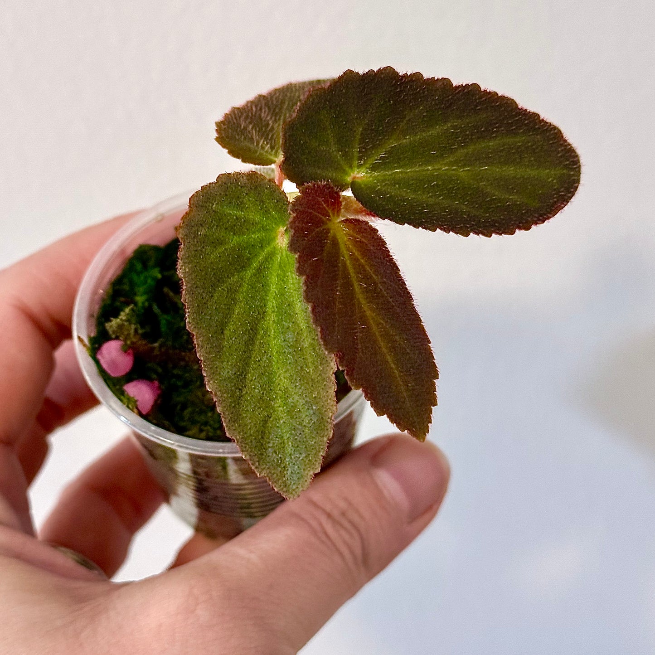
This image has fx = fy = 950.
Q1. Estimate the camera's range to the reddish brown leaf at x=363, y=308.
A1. I'd say 15.5 centimeters.

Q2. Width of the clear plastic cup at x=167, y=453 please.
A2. I'd estimate 6.9 centimeters.

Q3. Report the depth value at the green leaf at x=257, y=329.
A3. 15.7 centimeters from the camera.

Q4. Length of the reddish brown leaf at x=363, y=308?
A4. It comes to about 4.5 centimeters.

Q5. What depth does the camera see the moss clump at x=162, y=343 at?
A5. The depth is 19.3 centimeters.

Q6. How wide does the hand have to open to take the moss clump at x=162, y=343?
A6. Maybe 4.9 centimeters.

